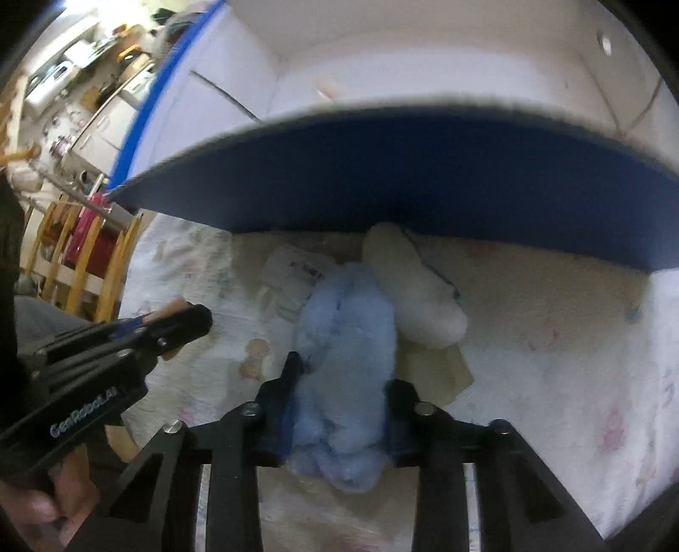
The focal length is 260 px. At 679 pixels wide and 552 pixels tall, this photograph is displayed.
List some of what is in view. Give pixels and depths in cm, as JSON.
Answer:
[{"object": "white plush", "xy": [414, 289], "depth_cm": 9.7}, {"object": "fluffy light-blue plush", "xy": [346, 361], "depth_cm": 8.6}]

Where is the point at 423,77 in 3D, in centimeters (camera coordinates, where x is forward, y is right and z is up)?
(14.4, 6.7, 17.0)

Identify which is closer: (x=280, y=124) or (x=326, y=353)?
(x=280, y=124)

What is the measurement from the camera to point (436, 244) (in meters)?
0.14

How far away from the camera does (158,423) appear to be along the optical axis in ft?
0.52

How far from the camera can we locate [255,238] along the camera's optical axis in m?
0.18

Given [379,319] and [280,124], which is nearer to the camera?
[280,124]

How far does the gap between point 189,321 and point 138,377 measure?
0.184 feet

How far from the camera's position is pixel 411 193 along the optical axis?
0.258ft

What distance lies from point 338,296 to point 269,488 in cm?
12.2

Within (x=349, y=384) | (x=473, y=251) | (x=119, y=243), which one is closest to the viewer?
(x=349, y=384)

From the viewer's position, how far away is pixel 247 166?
0.07 metres

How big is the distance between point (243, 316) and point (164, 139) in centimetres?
13.4

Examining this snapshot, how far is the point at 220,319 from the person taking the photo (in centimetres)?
17.1

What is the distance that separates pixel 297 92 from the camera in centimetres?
19.2

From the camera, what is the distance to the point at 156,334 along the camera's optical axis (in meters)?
0.10

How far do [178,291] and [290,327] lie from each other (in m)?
0.13

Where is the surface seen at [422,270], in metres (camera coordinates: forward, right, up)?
(0.099, 0.033, 0.009)
